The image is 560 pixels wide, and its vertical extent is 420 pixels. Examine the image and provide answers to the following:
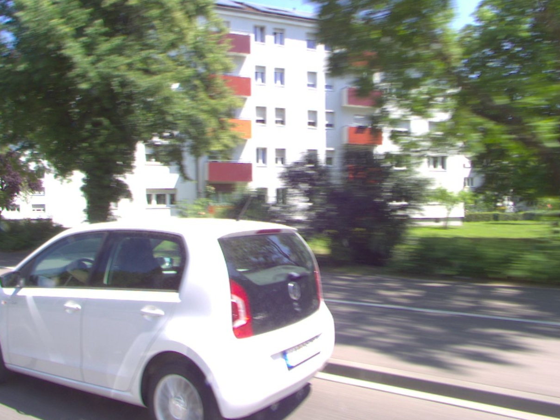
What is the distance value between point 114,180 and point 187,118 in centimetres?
319

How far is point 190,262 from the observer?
349cm

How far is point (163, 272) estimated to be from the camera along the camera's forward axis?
133 inches

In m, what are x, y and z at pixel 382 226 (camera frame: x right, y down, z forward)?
(2.59, 0.40, 11.38)

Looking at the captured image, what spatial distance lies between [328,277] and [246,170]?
2669cm

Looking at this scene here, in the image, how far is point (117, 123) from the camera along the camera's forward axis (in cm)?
1487

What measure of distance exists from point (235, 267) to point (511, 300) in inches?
225

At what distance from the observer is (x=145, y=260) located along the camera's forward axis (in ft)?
10.4

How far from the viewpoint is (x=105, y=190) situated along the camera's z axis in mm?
15027

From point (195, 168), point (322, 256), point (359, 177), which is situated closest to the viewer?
point (322, 256)

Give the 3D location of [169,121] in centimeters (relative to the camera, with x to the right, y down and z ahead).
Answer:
(-397, -306, 1626)

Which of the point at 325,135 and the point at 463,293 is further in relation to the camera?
the point at 325,135

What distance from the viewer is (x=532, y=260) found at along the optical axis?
820 cm

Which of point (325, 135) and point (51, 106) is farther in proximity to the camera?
point (325, 135)

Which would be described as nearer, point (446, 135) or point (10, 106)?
point (446, 135)

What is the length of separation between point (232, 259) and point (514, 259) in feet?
23.8

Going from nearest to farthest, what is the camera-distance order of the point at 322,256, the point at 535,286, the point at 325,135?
the point at 322,256 < the point at 535,286 < the point at 325,135

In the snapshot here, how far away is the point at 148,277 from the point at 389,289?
5679mm

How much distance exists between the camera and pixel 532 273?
26.1 feet

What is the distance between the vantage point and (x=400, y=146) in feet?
42.4

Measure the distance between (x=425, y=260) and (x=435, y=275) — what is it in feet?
1.24

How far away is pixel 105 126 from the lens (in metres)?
14.6

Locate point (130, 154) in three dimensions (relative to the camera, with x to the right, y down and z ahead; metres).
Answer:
(-5.07, -1.81, 15.33)
